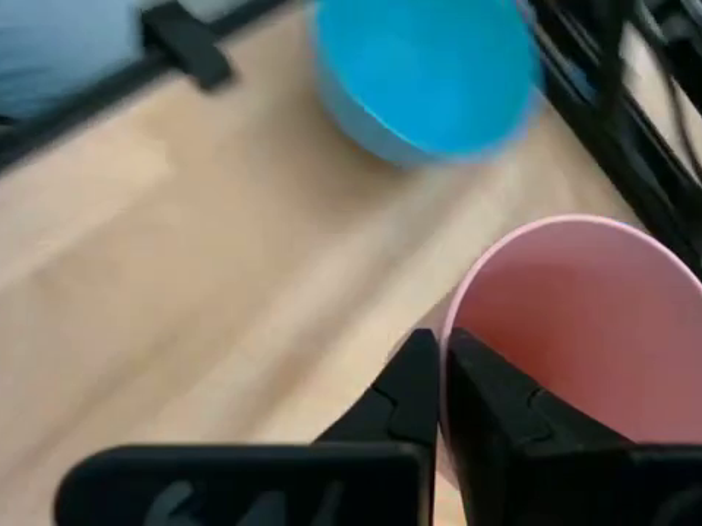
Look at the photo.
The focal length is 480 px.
* **the pink cup at (x=594, y=338) camera range:** 5 inches
* **point (x=462, y=458)-to-point (x=173, y=244) depth gap:** 7 inches
* **sensor-to-point (x=107, y=234) distance:** 10 inches
